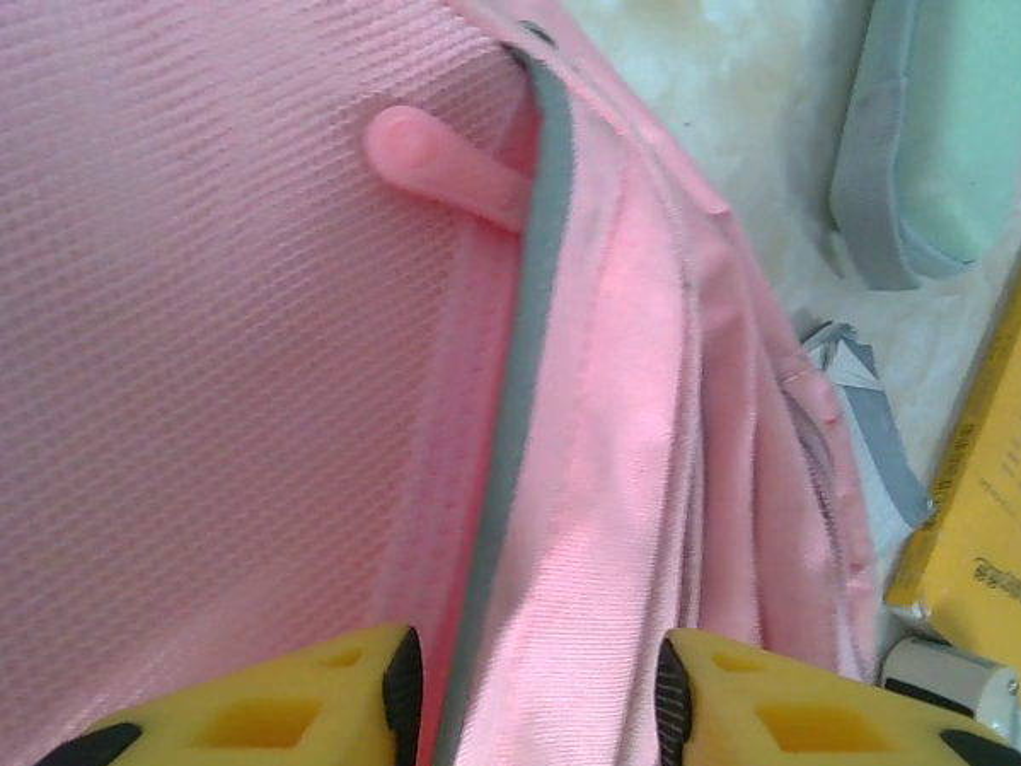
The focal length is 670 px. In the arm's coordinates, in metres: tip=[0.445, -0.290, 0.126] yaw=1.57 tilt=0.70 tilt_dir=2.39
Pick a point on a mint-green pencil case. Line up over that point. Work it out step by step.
Mint-green pencil case: at (955, 121)
Where the gripper would land: (346, 547)
Offset right in the image ≈ 0.207 m
Offset up in the image ≈ 0.149 m
Image right, in the arm's axes = (cos(yaw), sin(yaw)) = (cos(1.57), sin(1.57)) = (0.001, 1.000)
Image up, in the arm's axes = (-sin(yaw), cos(yaw)) = (-1.000, 0.001)
Move = offset right * image right + offset up * image up = 0.207 * (0.001, 1.000) + 0.149 * (-1.000, 0.001) = (-0.149, 0.207) m
Goal = tip + move = (0.445, -0.290) + (-0.149, 0.207) = (0.296, -0.083) m
Distance to move = sqrt((-0.149)^2 + 0.207^2) = 0.255 m
Lined up to begin with (within 0.02 m)? 0.255 >= 0.02, so no
